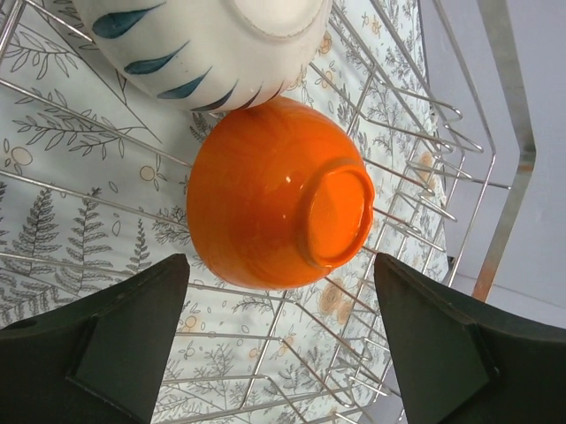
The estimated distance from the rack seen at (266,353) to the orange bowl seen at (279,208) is 19.4 cm.
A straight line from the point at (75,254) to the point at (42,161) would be 4.8 cm long.
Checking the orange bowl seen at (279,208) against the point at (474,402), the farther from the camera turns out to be the orange bowl seen at (279,208).
